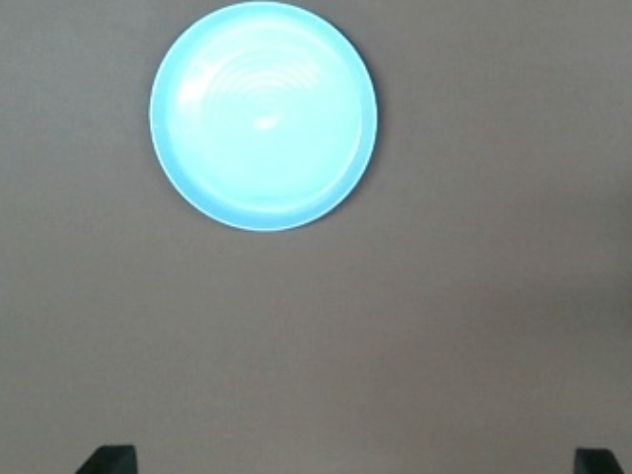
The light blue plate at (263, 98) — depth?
Around 60.8 centimeters
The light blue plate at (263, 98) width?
Around 18.3 centimeters
